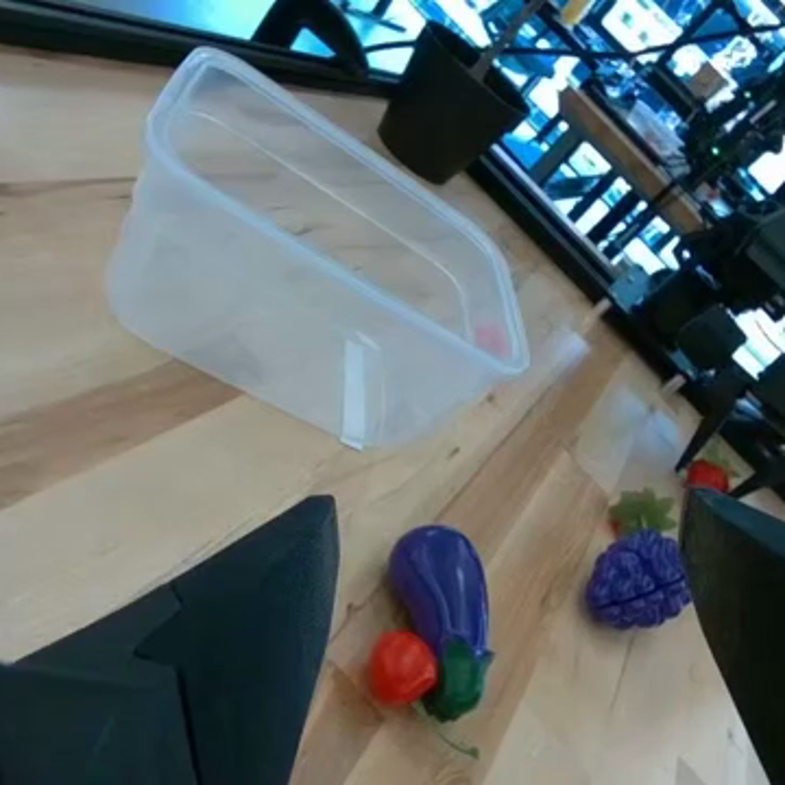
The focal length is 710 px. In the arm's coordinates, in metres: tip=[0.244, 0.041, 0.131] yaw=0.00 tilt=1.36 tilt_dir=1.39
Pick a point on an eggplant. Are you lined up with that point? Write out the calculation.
Eggplant: pixel (437, 565)
Going straight down, the gripper lands: below the image
Error right in the image ~ 0.079 m
Error up in the image ~ 0.110 m
Image right, in the arm's axes = (cos(yaw), sin(yaw)) = (cos(0.00), sin(0.00)) = (1.000, 0.000)
Image up, in the arm's axes = (-sin(yaw), cos(yaw)) = (0.000, 1.000)
Move = error right * image right + error up * image up = 0.079 * (1.000, 0.000) + 0.110 * (0.000, 1.000) = (0.079, 0.110) m
Goal = tip + move = (0.244, 0.041) + (0.079, 0.110) = (0.323, 0.151) m
Length of the move = sqrt(0.079**2 + 0.110**2) = 0.135 m
Lined up (within 0.02 m)? 0.135 >= 0.02, so no
